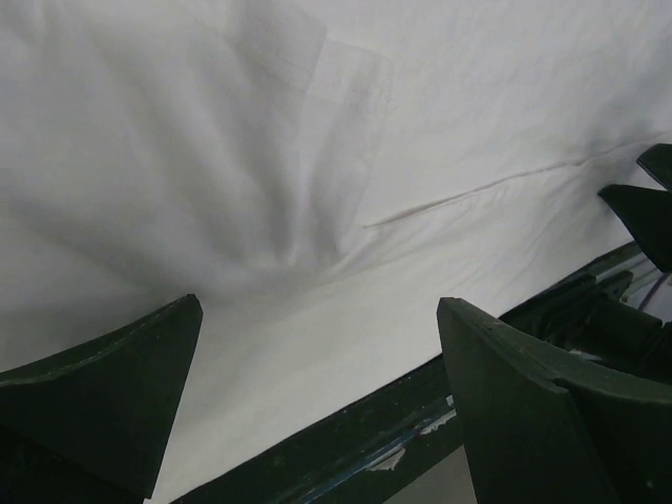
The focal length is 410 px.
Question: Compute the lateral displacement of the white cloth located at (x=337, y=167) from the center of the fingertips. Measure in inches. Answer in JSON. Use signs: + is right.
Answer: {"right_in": 0.2}

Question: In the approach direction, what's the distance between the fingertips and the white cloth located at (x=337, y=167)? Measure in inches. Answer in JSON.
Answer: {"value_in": 2.4}

